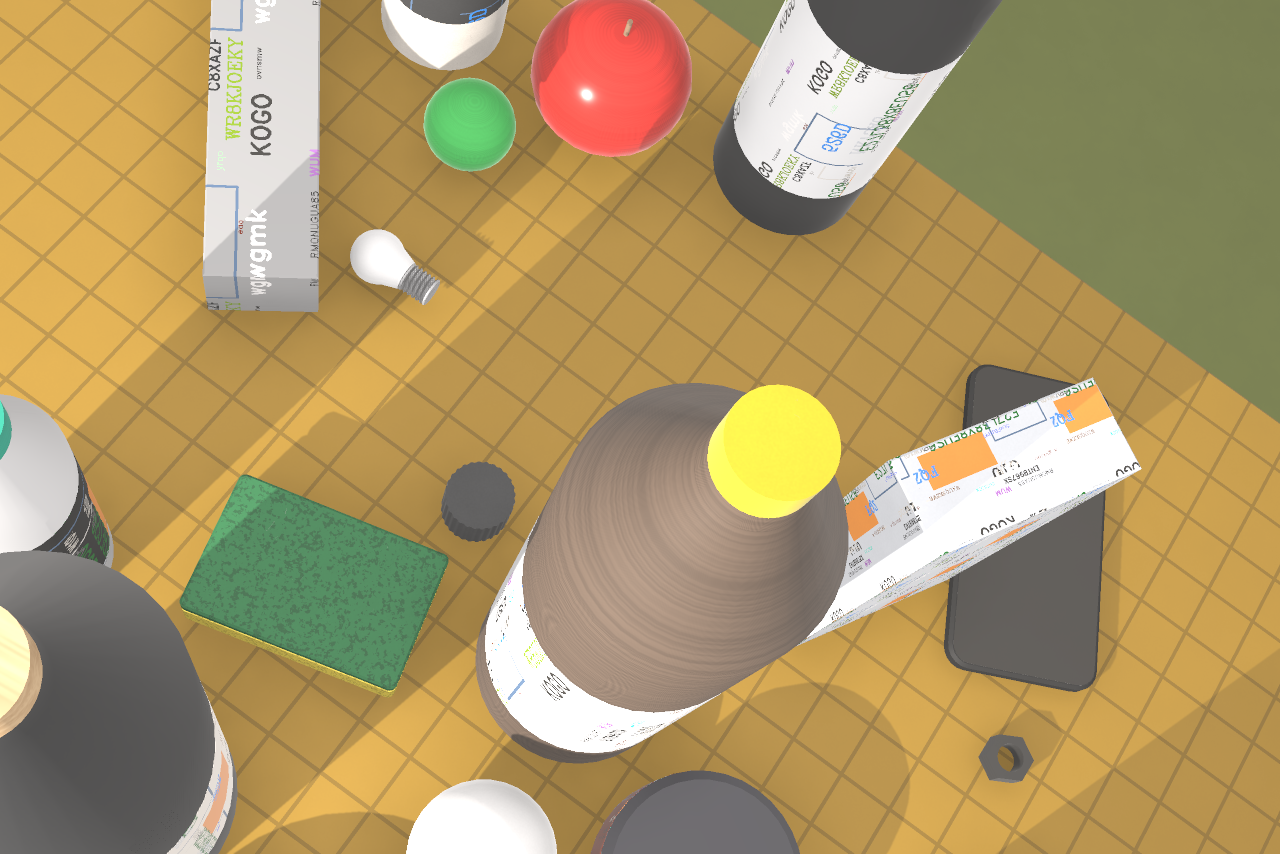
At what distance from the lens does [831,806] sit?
0.664m

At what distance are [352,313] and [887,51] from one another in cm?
26.4

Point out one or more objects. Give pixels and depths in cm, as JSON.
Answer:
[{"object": "box", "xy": [974, 497], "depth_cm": 52.4}, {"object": "bulb", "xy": [390, 265], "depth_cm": 67.9}]

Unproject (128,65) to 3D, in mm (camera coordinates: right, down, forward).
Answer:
(-238, -168, 707)

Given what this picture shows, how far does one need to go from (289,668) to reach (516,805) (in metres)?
0.119

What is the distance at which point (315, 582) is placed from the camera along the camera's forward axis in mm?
624

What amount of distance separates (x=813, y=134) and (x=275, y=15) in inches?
9.78

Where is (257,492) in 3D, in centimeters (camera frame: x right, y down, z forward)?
(-15.9, 2.7, 63.1)

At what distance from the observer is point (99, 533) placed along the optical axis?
0.594m

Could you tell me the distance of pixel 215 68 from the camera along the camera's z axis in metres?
0.673

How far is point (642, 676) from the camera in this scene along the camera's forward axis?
0.450 m

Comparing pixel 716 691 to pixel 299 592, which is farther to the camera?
pixel 299 592

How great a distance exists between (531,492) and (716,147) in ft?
0.656

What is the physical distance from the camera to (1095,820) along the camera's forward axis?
686 millimetres

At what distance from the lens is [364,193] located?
27.98 inches

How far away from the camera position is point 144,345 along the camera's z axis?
667mm

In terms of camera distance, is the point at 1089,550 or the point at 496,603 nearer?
the point at 496,603
